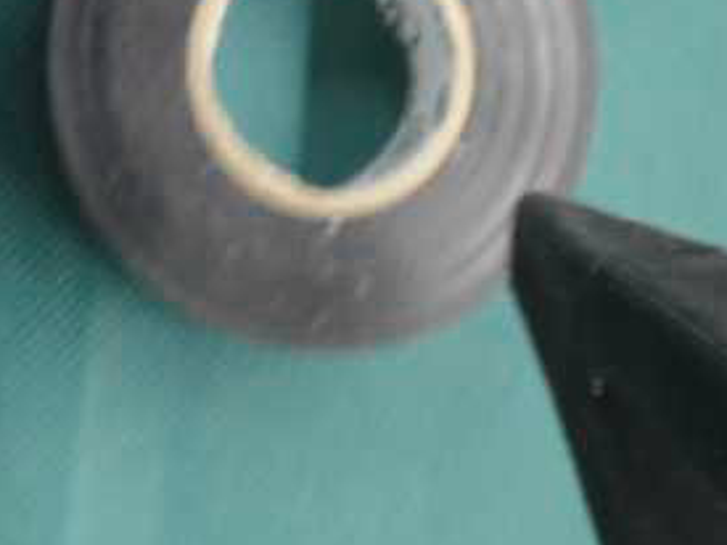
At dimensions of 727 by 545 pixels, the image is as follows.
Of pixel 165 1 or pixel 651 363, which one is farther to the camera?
pixel 165 1

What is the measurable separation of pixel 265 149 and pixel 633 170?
0.172 ft

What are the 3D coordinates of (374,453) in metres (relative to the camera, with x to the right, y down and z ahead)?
(0.001, 0.024, 0.225)

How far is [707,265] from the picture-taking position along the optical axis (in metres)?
0.138

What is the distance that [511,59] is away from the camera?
0.211 m

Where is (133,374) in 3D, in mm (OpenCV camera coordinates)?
(-29, 13, 215)

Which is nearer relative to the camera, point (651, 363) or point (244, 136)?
point (651, 363)

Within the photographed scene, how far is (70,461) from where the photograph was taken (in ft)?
0.698

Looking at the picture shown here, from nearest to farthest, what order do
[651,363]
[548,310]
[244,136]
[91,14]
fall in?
[651,363], [548,310], [91,14], [244,136]

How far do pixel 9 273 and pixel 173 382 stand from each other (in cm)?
2.5

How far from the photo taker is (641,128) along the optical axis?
237 mm

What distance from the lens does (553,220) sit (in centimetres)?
15.6

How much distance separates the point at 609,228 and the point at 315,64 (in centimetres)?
8.2

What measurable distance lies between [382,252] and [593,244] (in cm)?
6.2

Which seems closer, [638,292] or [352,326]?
[638,292]

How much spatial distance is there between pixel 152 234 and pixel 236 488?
40mm

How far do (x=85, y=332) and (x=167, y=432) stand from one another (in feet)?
0.055

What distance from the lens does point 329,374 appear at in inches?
8.79

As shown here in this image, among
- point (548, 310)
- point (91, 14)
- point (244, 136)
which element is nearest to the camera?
point (548, 310)

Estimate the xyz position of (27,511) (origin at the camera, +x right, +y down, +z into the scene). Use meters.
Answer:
(-0.042, 0.030, 0.211)

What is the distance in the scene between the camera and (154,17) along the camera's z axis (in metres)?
0.198

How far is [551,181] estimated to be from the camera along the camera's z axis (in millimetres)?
213

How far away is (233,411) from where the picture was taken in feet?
0.720
